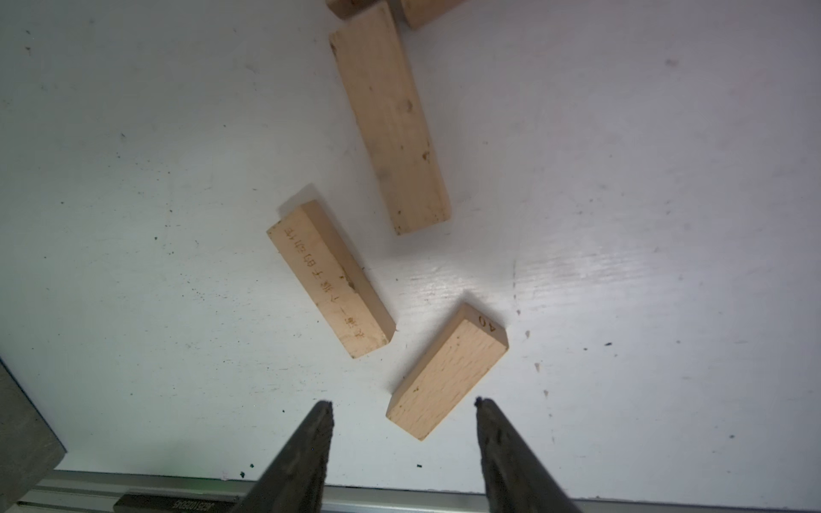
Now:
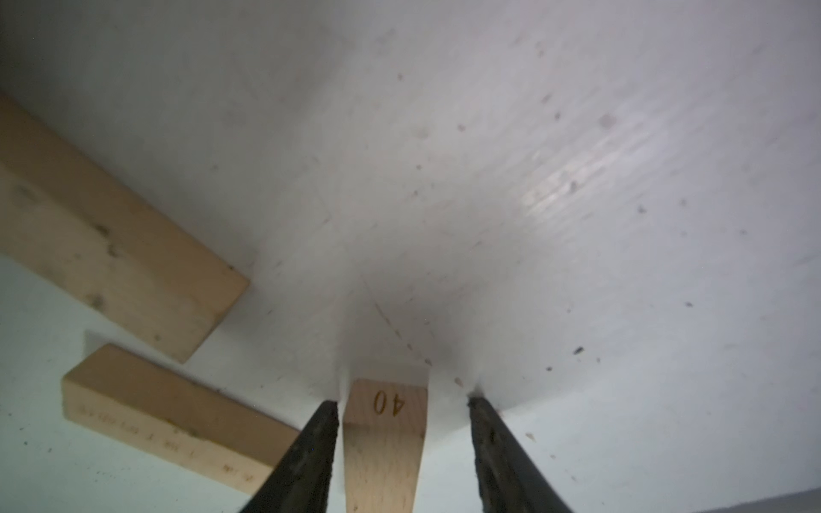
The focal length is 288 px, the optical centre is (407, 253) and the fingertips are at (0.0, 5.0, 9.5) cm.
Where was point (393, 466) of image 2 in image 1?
[470, 364]
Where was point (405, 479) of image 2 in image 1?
[470, 378]
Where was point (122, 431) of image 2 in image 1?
[300, 259]
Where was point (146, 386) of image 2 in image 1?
[332, 239]
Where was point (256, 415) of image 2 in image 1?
[376, 297]
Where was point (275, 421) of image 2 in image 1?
[384, 308]
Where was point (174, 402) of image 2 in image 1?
[344, 259]
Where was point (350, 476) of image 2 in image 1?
[435, 360]
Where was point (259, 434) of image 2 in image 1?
[378, 310]
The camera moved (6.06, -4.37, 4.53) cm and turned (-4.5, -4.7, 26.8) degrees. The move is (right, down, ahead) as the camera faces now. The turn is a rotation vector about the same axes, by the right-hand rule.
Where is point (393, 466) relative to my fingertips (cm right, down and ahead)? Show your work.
Same point in image 1: (470, 364)
Lens distortion: small
Without the rotation = (470, 364) rotated by (4.5, 4.7, -26.8) degrees = (532, 297)
Parallax in y = 297 − 466 = -169 px
Pixels from centre = 297 − 253 = 44 px
Depth = (focal length × move down − pixels from centre × move ahead) / parallax = (288 × (-4.37) − 44 × 4.53) / (-169) = (-1258.56 − 199.32) / (-169) = -1457.88 / (-169) = 8.6 cm
Right of the camera ≈ -0.4 cm
Down from the camera ≈ 6.0 cm
Offset = (right, down, depth) − fingertips = (-0.4, 6.0, 8.6) − (0.0, 5.0, 9.5) = (-0.4, 1.0, -0.9) cm
Would the fingertips close on that exact spot? yes
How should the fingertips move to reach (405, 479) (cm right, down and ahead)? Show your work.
Same point in image 1: (470, 378)
Lens distortion: small
Without the rotation = (470, 378) rotated by (4.5, 4.7, -26.8) degrees = (538, 309)
Parallax in y = 309 − 479 = -170 px
Pixels from centre = 309 − 253 = 56 px
Depth = (focal length × move down − pixels from centre × move ahead) / parallax = (288 × (-4.37) − 56 × 4.53) / (-170) = (-1258.56 − 253.68) / (-170) = -1512.24 / (-170) = 8.9 cm
Right of the camera ≈ -0.1 cm
Down from the camera ≈ 6.6 cm
Offset = (right, down, depth) − fingertips = (-0.1, 6.6, 8.9) − (0.0, 5.0, 9.5) = (-0.1, 1.6, -0.6) cm
Would the fingertips close on that exact spot? maybe
